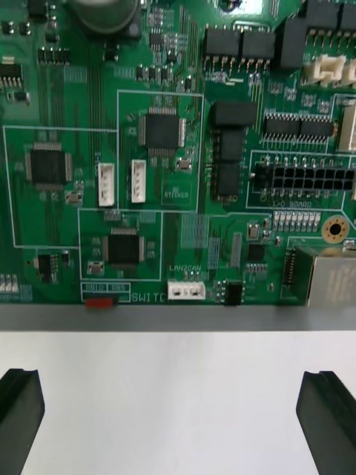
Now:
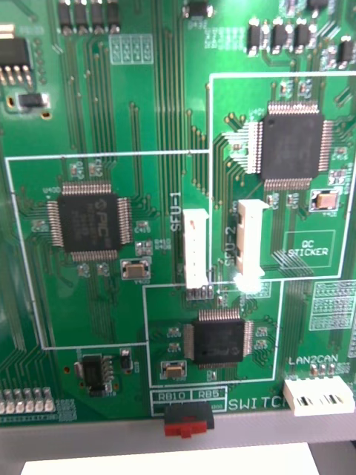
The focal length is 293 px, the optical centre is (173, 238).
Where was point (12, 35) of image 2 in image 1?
[13, 62]
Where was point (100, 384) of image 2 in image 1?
[49, 274]
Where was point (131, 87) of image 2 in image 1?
[74, 93]
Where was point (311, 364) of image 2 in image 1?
[183, 271]
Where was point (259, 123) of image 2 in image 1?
[144, 117]
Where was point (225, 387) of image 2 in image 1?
[129, 283]
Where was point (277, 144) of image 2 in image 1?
[154, 129]
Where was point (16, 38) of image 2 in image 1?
[15, 64]
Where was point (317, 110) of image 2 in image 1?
[176, 113]
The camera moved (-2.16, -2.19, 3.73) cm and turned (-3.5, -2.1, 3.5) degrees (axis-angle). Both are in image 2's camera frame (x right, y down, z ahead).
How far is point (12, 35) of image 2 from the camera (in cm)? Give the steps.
In image 1: (13, 62)
Lens distortion: small
Without the rotation = (13, 62) rotated by (3.5, 2.1, -3.5) degrees = (10, 51)
Parallax in y = 51 − 35 = 16 px
Pixels from centre = 51 − 238 = -187 px
Depth = (focal length × move down − pixels from centre × move ahead) ÷ parallax = (293 × (-2.19) − (-187) × 3.73) ÷ 16 = (-641.67 − (-697.51)) ÷ 16 = 55.84 ÷ 16 = 3.5 cm
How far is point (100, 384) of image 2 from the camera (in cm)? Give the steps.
In image 1: (49, 274)
Lens distortion: small
Without the rotation = (49, 274) rotated by (3.5, 2.1, -3.5) degrees = (64, 263)
Parallax in y = 263 − 384 = -121 px
Pixels from centre = 263 − 238 = 25 px
Depth = (focal length × move down − pixels from centre × move ahead) ÷ parallax = (293 × (-2.19) − 25 × 3.73) ÷ (-121) = (-641.67 − 93.25) ÷ (-121) = -734.92 ÷ (-121) = 6.1 cm
